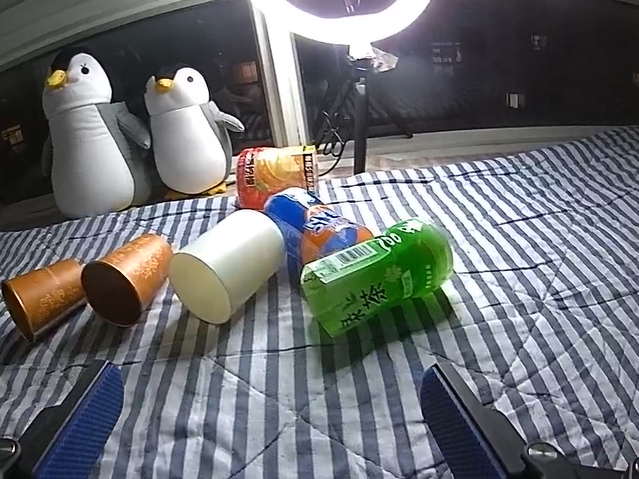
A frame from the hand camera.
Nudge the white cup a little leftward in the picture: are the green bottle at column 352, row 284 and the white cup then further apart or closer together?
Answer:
further apart
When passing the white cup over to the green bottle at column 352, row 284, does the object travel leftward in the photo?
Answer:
no
